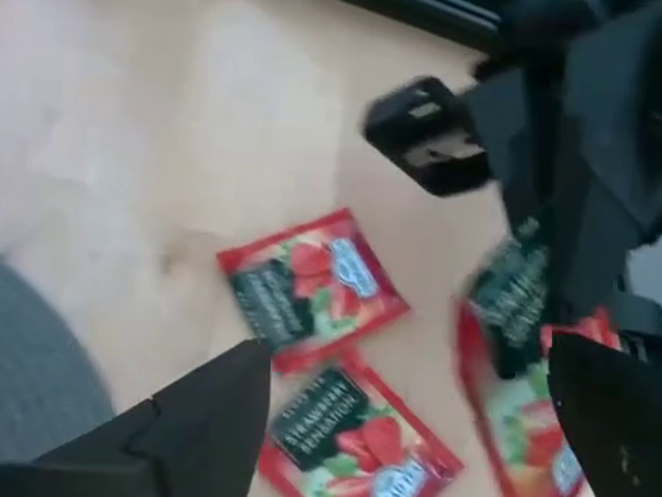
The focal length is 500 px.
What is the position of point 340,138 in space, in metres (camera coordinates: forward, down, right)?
(0.291, -0.064, 0.006)

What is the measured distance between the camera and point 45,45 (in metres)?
0.26

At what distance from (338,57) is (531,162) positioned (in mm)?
225

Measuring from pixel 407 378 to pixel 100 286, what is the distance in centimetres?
14.3

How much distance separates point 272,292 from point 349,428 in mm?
70

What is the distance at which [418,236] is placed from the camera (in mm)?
275

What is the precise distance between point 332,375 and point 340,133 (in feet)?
0.47

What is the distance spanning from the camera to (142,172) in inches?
9.64

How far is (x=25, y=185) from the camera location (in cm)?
22.6

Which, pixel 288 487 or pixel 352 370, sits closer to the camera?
pixel 288 487

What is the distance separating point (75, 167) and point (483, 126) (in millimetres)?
188

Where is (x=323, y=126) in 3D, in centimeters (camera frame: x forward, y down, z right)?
(29.2, -7.1, -0.4)

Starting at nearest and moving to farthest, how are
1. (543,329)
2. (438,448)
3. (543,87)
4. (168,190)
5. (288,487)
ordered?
(543,329)
(543,87)
(288,487)
(438,448)
(168,190)

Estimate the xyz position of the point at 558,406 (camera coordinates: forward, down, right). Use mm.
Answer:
(97, 32, 46)

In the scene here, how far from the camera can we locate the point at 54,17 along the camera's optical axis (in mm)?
272

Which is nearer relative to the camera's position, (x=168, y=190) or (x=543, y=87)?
(x=543, y=87)

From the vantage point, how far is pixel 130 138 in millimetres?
252

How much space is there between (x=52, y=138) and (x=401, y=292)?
7.21 inches

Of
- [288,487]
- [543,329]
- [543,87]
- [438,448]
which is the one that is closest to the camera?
[543,329]

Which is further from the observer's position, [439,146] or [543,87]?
[439,146]

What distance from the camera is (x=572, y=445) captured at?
0.301ft

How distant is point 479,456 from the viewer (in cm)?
22.6

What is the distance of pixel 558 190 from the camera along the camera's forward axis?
0.388 ft
